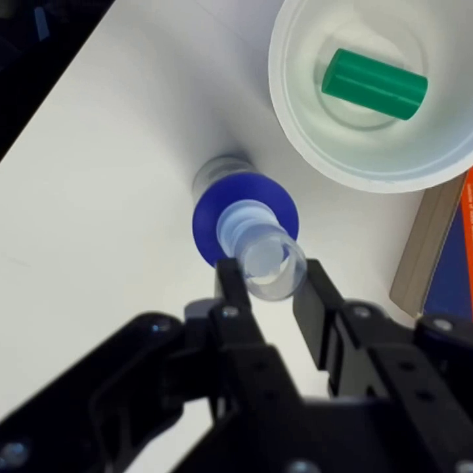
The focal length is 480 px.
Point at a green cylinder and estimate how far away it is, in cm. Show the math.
Location: (374, 85)
Opposite edges: (326, 68), (422, 101)
Apparent size = √((422 - 326)² + (101 - 68)²) = 102 px
Physical size ≈ 6.6 cm
Depth = focal length · physical size / apparent size = 480 · 6.6 / 102 = 31.1 cm
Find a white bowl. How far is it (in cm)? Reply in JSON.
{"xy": [299, 140], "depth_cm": 30.2}
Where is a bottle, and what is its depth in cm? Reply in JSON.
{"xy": [207, 226], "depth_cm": 23.9}
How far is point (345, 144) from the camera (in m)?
0.342
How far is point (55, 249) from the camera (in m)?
0.380
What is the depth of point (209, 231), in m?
0.239
